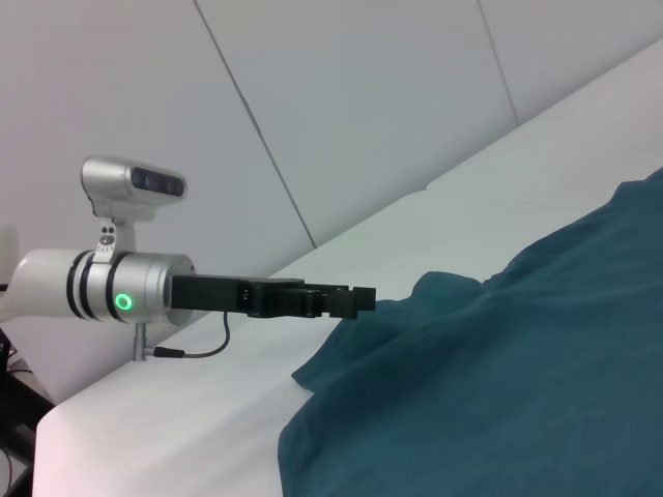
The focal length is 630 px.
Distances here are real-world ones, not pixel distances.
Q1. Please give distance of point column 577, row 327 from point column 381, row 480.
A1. about 171 mm

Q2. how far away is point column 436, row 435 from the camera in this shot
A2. about 409 mm

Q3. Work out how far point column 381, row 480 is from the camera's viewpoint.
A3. about 398 mm

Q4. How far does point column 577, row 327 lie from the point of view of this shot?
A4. about 439 mm

